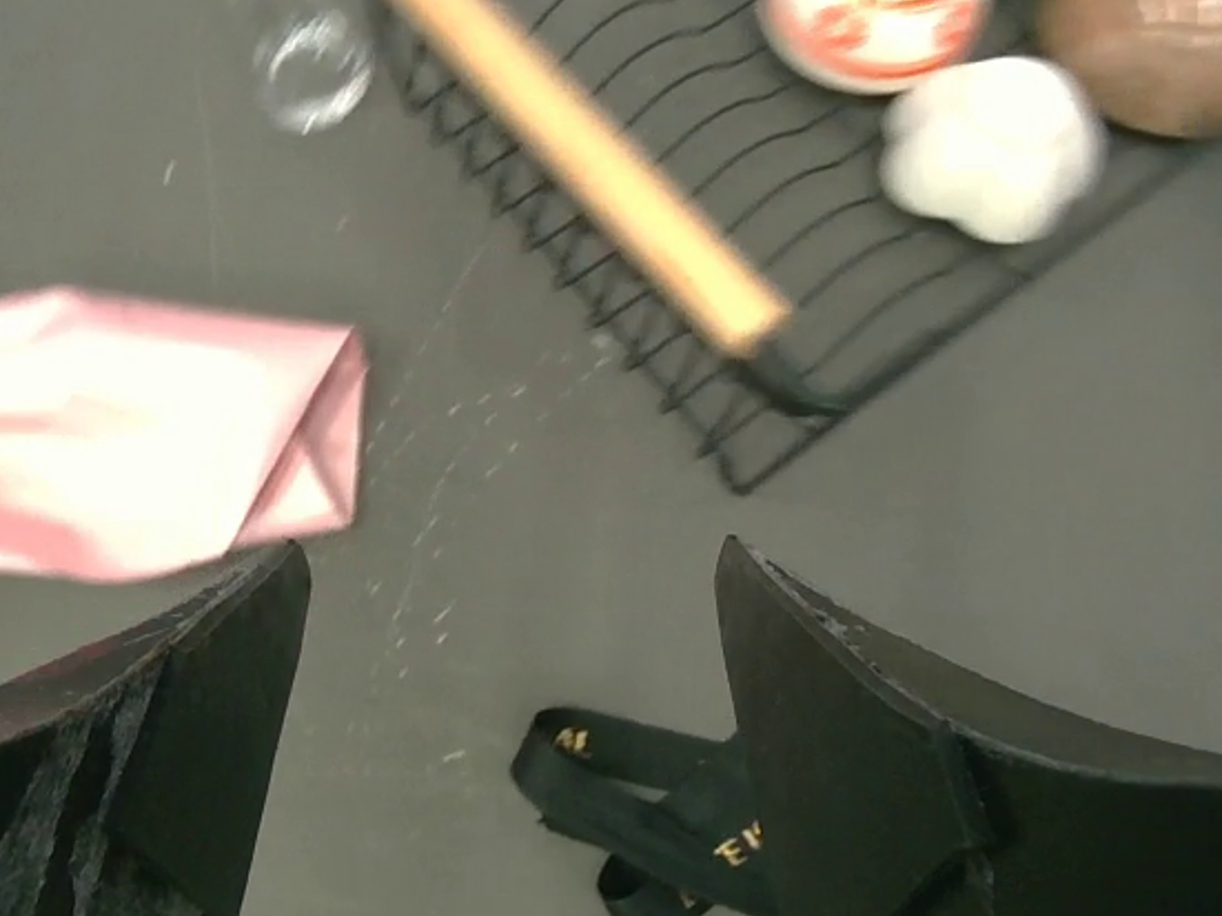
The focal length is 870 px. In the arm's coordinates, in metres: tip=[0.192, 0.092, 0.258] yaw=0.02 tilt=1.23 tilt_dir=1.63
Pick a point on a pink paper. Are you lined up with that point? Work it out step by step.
Pink paper: at (60, 433)
Where the gripper would land, going straight down: (575, 687)
Offset right in the image ≈ -0.237 m
Offset up in the image ≈ 0.111 m
Image right, in the arm's axes = (cos(yaw), sin(yaw)) = (cos(0.02), sin(0.02)) = (1.000, 0.020)
Image up, in the arm's axes = (-sin(yaw), cos(yaw)) = (-0.020, 1.000)
Move = offset right * image right + offset up * image up = -0.237 * (1.000, 0.020) + 0.111 * (-0.020, 1.000) = (-0.239, 0.106) m
Goal = tip + move = (0.192, 0.092) + (-0.239, 0.106) = (-0.047, 0.198) m
Distance to move = sqrt((-0.239)^2 + 0.106^2) = 0.261 m
Lined up (within 0.02 m)? 0.261 >= 0.02, so no
